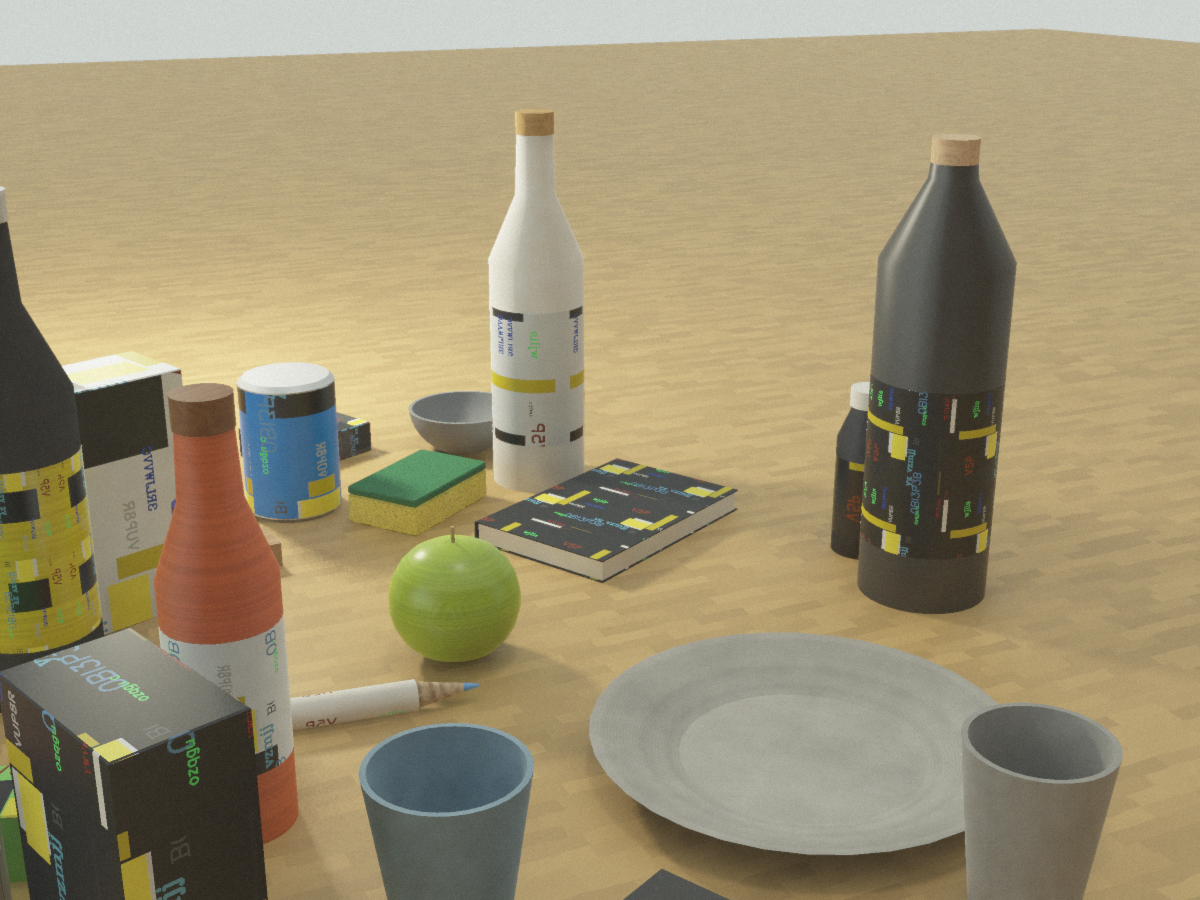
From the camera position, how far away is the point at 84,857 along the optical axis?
1.888 ft

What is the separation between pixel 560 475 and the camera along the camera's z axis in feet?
3.976

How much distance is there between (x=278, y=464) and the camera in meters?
1.130

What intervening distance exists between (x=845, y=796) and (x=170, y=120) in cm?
307.9

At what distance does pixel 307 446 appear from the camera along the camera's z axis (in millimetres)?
1131

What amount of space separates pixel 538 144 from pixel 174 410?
0.526 metres

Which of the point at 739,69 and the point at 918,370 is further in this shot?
the point at 739,69

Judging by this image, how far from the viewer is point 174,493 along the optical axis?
981 millimetres

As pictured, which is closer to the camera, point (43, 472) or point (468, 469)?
point (43, 472)

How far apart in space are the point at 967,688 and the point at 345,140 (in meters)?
2.552

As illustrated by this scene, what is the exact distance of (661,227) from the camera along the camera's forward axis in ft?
7.438

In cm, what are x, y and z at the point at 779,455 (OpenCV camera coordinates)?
(15.7, 0.5, 129.8)

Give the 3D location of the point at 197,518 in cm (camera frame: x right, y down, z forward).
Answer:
(-18.9, 3.2, 69.8)

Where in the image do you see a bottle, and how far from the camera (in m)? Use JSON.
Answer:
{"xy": [536, 324], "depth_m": 1.164}

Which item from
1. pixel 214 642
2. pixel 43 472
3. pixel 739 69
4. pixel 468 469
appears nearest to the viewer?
pixel 214 642

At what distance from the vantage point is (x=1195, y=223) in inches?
90.64

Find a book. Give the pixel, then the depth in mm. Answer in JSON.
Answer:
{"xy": [607, 518], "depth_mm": 1115}

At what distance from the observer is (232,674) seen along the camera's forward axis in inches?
28.08

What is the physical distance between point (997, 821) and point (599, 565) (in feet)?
1.429
